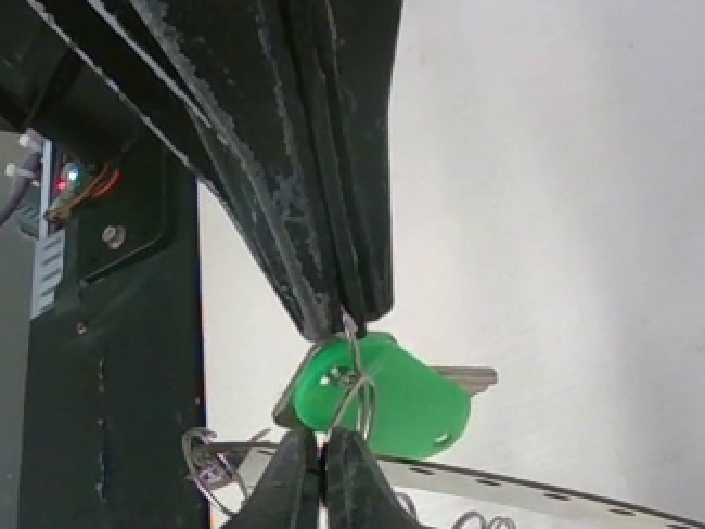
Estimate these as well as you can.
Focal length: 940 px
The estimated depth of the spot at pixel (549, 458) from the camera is 34.7 centimeters.
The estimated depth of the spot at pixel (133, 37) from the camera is 13.7 centimeters.
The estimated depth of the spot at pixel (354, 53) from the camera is 12.4 centimeters.
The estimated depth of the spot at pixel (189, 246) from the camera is 50.8 centimeters.
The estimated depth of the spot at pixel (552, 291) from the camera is 37.8 centimeters.
